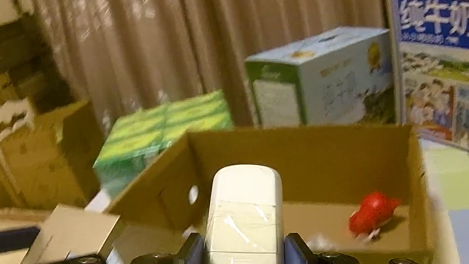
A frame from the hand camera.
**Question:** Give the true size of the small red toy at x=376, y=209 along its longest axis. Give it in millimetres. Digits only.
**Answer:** 63

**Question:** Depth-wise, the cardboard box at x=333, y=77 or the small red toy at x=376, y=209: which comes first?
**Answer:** small red toy

